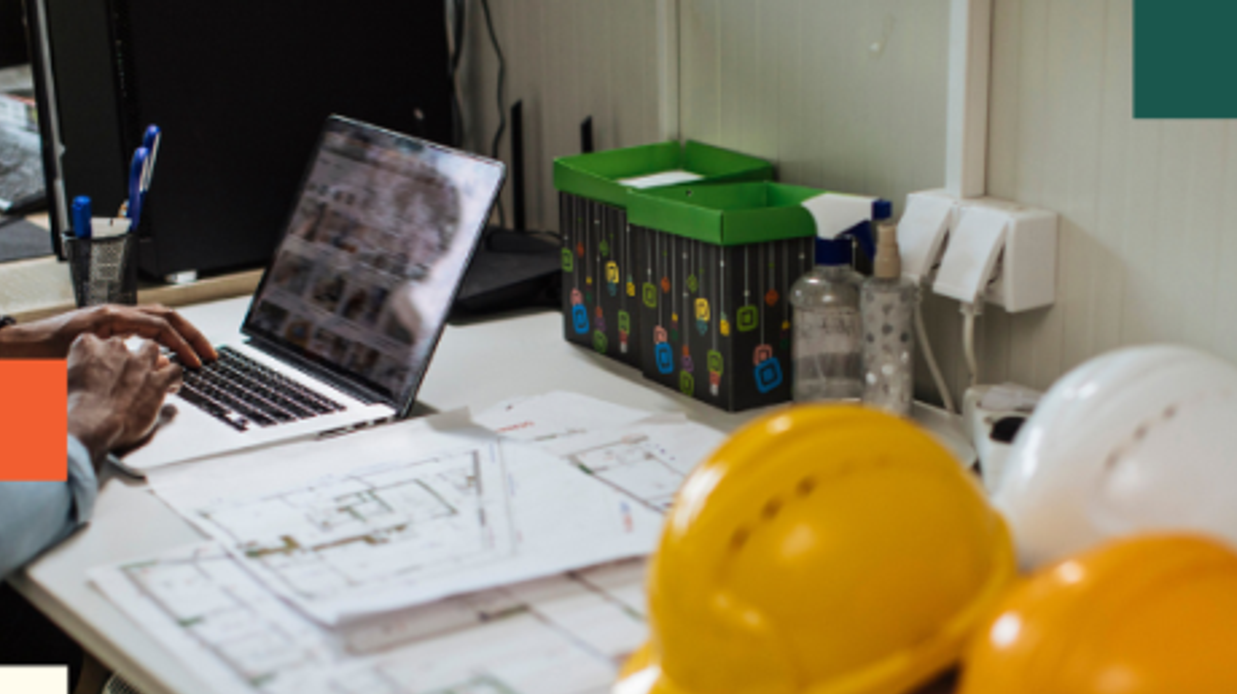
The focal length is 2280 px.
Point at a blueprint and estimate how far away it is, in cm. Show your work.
Pixel: (383, 652)
Edge pixels: (92, 576), (635, 646)
Size in the image = √((635 − 92)² + (646 − 576)²) = 547 px
Actual size ≈ 37.4 cm
Distance from the camera = focal length × actual size / size in the image = 2280 × 37.4 / 547 = 155.9 cm
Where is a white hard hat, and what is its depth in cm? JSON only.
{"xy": [1157, 458], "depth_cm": 150.9}
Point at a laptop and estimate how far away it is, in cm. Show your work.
Pixel: (340, 299)
Edge pixels: (141, 474), (458, 151)
Size in the image = √((458 − 141)² + (474 − 151)²) = 453 px
Actual size ≈ 41.7 cm
Distance from the camera = focal length × actual size / size in the image = 2280 × 41.7 / 453 = 209.9 cm
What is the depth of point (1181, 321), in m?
1.870
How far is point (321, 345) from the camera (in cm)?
215.0
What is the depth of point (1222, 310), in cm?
183.7
